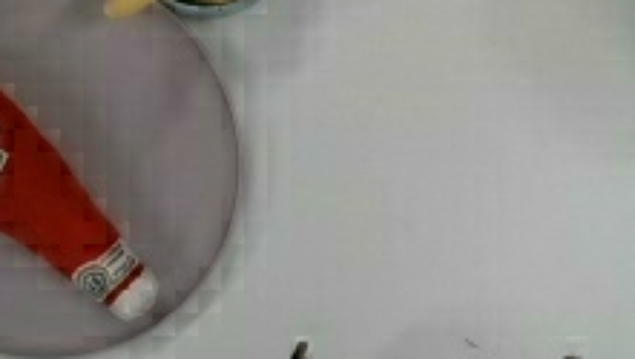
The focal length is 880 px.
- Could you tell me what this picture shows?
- It's a blurry view from above of a mostly bare, pale surface, with a white-capped red bottle lying on a round plate at the left and part of another round item at the top edge.
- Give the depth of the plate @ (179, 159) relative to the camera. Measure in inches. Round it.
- ~23 in
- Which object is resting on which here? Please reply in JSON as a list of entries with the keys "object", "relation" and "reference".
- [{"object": "red bottle", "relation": "on", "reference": "round plate"}, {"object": "round plate", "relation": "on", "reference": "pale surface"}]
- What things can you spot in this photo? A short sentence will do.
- I can see a red bottle with a white cap, a round greyish plate, part of a bowl-like round item, something yellowish beside it, and a pale surface.
